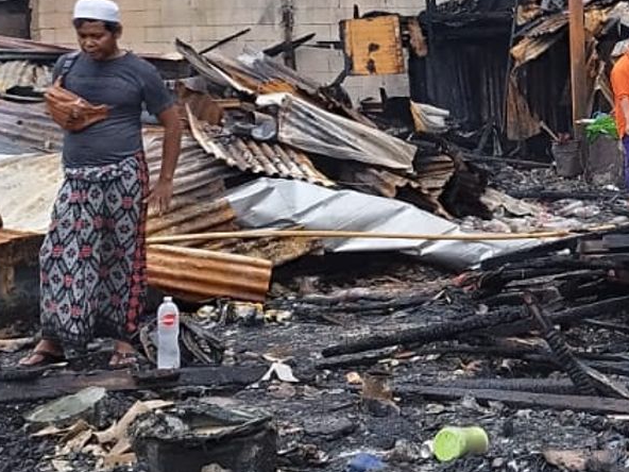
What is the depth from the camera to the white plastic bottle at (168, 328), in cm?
590.2
